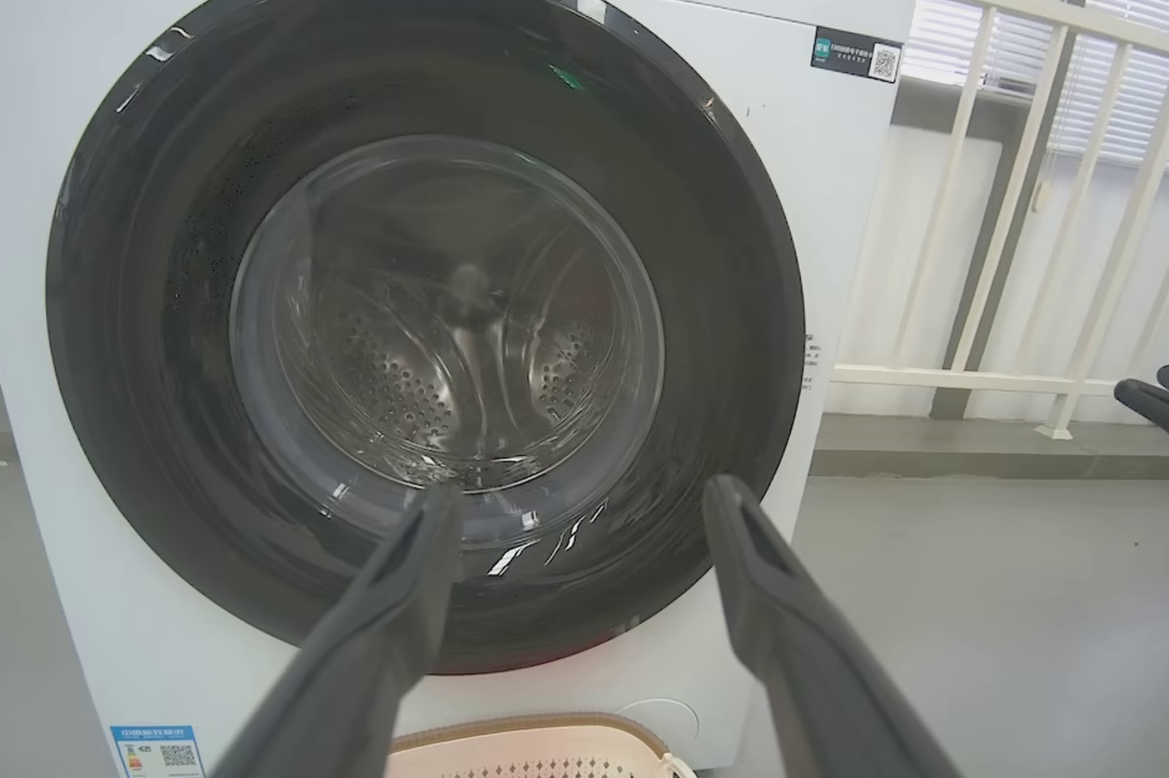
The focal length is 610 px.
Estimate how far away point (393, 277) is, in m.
0.439
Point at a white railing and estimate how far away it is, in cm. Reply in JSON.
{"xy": [1004, 380], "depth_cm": 174.5}
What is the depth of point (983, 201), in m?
1.584
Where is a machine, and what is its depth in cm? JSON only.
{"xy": [418, 209], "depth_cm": 41.4}
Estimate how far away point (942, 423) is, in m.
1.805
